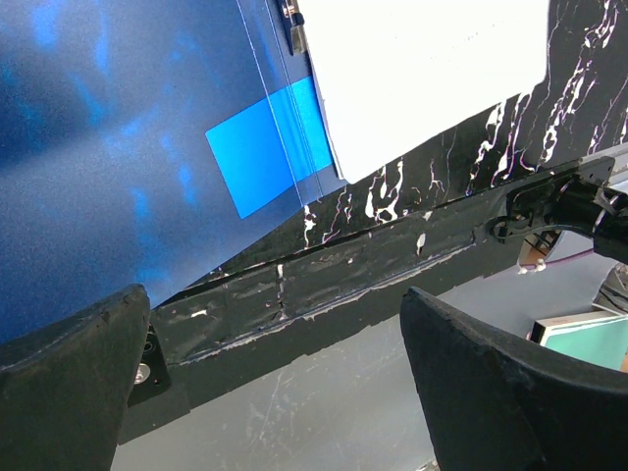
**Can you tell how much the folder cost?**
No, I can't tell its price.

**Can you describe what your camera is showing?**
My camera shows an open blue folder holding white paper on a black, white-veined tabletop, with my gripper fingers at the bottom and a grey floor beyond the table's edge.

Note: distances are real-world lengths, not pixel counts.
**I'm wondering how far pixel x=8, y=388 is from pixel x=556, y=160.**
58.1 cm.

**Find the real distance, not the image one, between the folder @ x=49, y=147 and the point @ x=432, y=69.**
28.7 cm.

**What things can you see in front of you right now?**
I can see an open blue folder with white paper, a metal clip, a black table with white marbling, and my two dark gripper fingers.

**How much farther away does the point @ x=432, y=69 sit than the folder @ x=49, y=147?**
12.3 cm.

